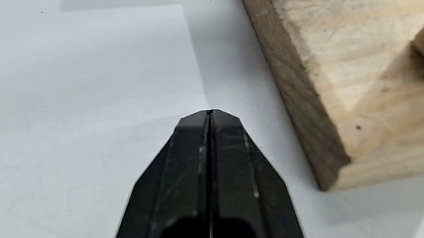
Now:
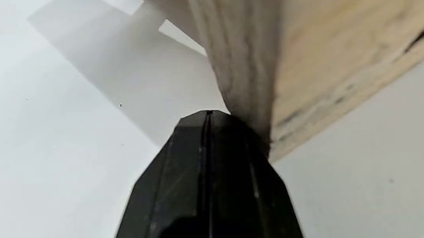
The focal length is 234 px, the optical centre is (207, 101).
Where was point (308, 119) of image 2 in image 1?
moved
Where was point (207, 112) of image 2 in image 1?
on the gripper
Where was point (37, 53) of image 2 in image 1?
out of view
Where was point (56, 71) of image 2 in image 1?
out of view
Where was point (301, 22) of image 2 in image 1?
moved
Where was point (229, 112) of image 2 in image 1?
on the gripper
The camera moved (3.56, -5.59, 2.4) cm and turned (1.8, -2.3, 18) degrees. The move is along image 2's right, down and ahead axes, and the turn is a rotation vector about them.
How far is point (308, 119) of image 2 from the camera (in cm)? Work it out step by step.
Match in image 1: it moved, so can't triangulate
Depth ≈ 7.4 cm
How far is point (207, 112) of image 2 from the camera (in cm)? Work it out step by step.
Match in image 1: it moves with the camera, so can't triangulate
Depth ≈ 8.6 cm
